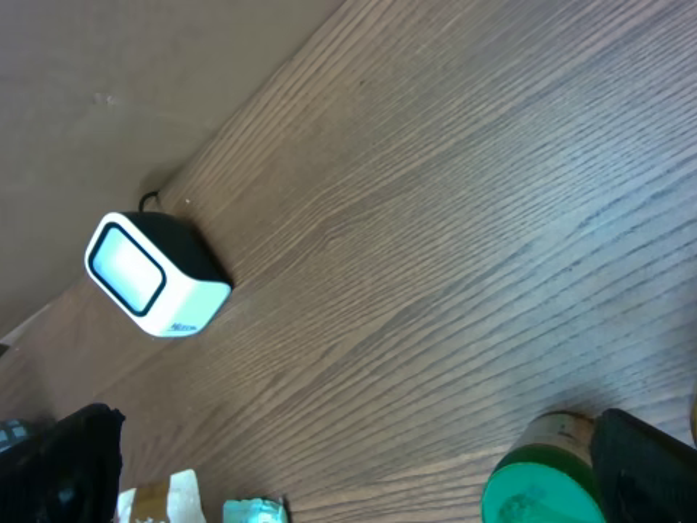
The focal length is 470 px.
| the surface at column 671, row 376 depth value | 271 mm. |
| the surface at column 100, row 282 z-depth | 483 mm. |
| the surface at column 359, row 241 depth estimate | 397 mm. |
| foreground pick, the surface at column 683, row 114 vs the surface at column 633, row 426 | The surface at column 633, row 426. |
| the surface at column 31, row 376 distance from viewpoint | 782 mm. |
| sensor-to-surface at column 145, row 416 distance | 594 mm. |
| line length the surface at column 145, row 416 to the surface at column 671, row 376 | 563 mm. |
